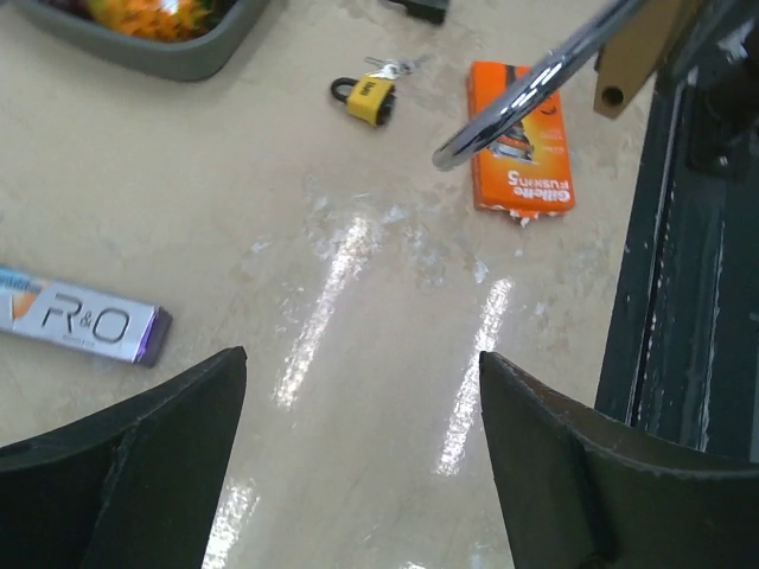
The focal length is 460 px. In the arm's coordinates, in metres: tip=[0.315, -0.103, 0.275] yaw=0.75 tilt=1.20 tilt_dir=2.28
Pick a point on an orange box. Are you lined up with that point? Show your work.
Orange box: at (520, 174)
Spot straight below the gripper: (341, 423)
Offset right in the image ≈ 0.172 m
Offset up in the image ≈ 0.244 m
Image right, in the arm's axes = (cos(yaw), sin(yaw)) = (cos(0.75), sin(0.75)) = (0.732, 0.682)
Image up, in the arm's axes = (-sin(yaw), cos(yaw)) = (-0.682, 0.732)
Move = offset right × image right + offset up × image up = 0.172 × (0.732, 0.682) + 0.244 × (-0.682, 0.732) = (-0.041, 0.296) m
New position = tip + move = (0.315, -0.103) + (-0.041, 0.296) = (0.274, 0.193) m
Distance to move = √((-0.041)² + 0.296²) = 0.299 m
Lined up (within 0.02 m)? 0.299 ≥ 0.02, so no
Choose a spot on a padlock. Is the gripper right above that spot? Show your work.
Padlock: at (368, 97)
Spot straight below the gripper: (341, 423)
Offset right in the image ≈ 0.016 m
Offset up in the image ≈ 0.315 m
Image right, in the arm's axes = (cos(yaw), sin(yaw)) = (cos(0.75), sin(0.75)) = (0.732, 0.682)
Image up, in the arm's axes = (-sin(yaw), cos(yaw)) = (-0.682, 0.732)
Move = offset right × image right + offset up × image up = 0.016 × (0.732, 0.682) + 0.315 × (-0.682, 0.732) = (-0.203, 0.241) m
New position = tip + move = (0.315, -0.103) + (-0.203, 0.241) = (0.112, 0.138) m
Distance to move = √((-0.203)² + 0.241²) = 0.315 m
Lined up (within 0.02 m)? 0.315 ≥ 0.02, so no
